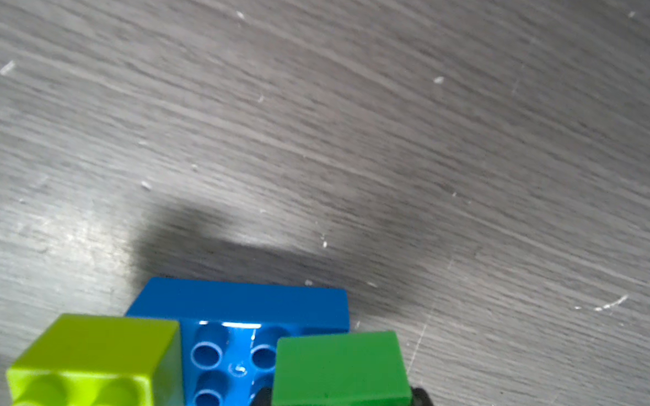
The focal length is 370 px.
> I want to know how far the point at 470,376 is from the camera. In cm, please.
The point at 470,376 sits about 13.9 cm away.
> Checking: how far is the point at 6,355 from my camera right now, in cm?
Approximately 13.6 cm.
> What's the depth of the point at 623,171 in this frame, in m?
Close to 0.110 m.
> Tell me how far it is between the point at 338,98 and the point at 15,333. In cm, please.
Estimated: 12.9 cm.
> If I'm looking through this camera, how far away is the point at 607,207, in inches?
4.5 in, roughly.
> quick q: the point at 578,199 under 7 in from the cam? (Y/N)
Y
